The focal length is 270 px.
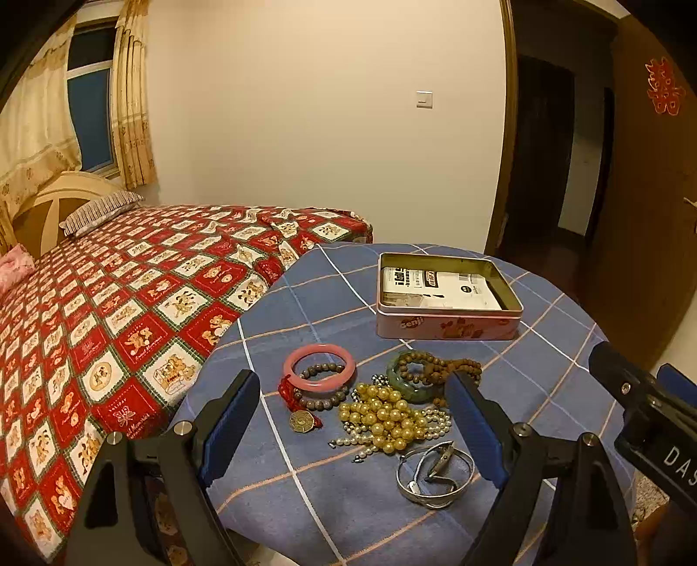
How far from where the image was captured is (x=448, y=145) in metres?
1.19

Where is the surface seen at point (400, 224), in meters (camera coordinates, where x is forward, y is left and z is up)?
(1.556, -0.296, 0.453)

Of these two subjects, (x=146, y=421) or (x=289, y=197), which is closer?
(x=146, y=421)

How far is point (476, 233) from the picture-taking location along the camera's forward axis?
1406 mm

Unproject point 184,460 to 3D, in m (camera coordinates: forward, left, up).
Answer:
(0.054, 0.047, -0.045)

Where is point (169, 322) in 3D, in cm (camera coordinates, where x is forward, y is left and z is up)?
(34.4, 27.9, -3.4)

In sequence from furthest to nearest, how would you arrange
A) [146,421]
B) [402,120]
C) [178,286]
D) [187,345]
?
1. [402,120]
2. [178,286]
3. [187,345]
4. [146,421]

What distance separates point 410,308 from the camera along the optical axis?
0.31 metres

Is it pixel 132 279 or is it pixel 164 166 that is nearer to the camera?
pixel 132 279

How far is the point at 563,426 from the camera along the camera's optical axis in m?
0.20

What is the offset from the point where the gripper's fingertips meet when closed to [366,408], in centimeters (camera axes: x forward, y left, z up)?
(10.7, -1.4, -6.7)

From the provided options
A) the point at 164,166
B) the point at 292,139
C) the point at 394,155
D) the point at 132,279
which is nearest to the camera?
the point at 132,279

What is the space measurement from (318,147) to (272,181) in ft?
1.41

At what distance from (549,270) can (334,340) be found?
2201mm

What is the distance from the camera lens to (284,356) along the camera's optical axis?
0.985ft

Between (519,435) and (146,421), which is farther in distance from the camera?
(146,421)

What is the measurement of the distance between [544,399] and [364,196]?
4.930ft

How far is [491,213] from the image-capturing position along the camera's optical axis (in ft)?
4.28

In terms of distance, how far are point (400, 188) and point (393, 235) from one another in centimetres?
30.5

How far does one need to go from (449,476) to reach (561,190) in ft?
10.79

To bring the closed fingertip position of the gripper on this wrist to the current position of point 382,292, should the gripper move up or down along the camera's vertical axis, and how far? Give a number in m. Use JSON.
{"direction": "up", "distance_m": 0.046}

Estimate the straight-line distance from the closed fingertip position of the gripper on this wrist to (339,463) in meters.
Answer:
0.13

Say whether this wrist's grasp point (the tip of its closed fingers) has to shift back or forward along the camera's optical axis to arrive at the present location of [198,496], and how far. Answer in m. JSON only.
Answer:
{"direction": "back", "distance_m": 0.086}

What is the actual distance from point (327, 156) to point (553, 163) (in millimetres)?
2482

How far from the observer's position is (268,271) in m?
0.46

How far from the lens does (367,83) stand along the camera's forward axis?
1.13 meters

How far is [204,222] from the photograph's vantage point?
29.69 inches
